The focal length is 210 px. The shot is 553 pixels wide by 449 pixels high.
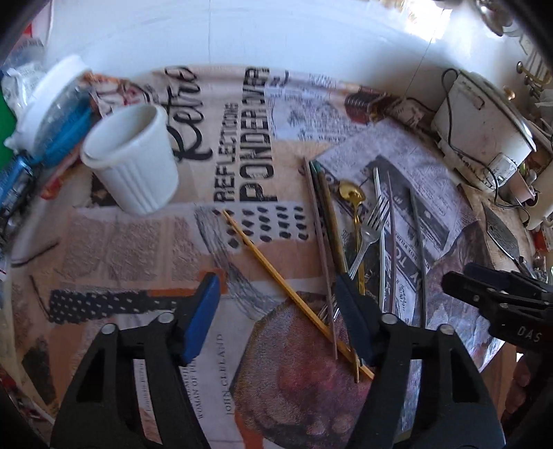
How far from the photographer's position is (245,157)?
0.260 metres

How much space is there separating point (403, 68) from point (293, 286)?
489 mm

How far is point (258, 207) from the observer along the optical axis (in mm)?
226

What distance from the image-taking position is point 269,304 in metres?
0.178

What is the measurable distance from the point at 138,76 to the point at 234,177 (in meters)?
0.291

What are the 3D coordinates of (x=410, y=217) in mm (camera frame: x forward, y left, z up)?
(251, -183, 7)

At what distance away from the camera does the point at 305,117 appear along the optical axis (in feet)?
1.070

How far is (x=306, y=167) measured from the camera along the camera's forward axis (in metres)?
0.258

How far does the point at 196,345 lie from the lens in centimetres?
7.2

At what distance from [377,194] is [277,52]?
0.999ft

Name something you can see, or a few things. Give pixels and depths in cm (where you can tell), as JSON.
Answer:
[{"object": "white ribbed cup", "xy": [131, 159], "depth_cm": 13.6}, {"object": "white rice cooker", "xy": [484, 114]}, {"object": "yellow chopstick", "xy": [261, 257], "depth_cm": 19.4}, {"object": "newspaper-print cloth", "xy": [138, 242], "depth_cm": 18.7}, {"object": "white-lidded jar", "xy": [45, 97]}, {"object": "fork", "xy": [373, 221], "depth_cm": 23.5}]

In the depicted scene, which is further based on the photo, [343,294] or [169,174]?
[169,174]

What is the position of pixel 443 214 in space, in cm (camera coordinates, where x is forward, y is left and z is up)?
(26.5, -26.8, 1.3)

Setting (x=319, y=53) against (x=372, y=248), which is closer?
(x=372, y=248)

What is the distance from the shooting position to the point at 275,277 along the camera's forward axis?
18.8cm

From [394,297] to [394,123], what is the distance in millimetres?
376

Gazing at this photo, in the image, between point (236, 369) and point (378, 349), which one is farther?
point (236, 369)

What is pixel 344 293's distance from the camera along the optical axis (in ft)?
0.331
